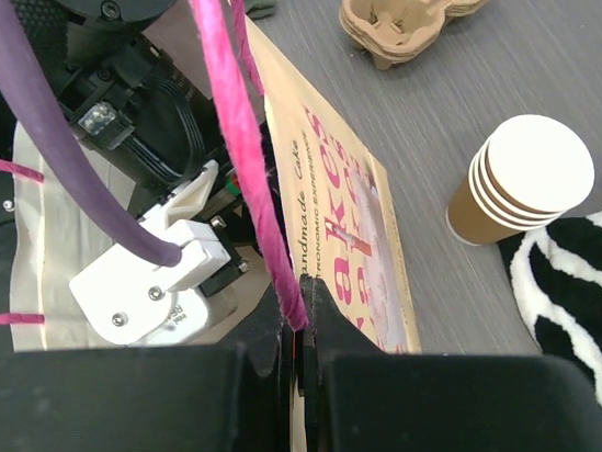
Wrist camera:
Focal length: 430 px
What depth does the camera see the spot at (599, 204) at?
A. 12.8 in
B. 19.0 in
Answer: B.
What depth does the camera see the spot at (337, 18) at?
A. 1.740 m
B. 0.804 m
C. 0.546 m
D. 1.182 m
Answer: C.
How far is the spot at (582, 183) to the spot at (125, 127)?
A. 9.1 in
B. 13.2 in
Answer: B.
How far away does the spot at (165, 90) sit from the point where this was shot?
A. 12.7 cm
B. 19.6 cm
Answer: B.
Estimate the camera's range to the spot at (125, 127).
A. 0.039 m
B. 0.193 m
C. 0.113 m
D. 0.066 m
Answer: B.
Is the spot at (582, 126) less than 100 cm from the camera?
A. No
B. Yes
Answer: B.
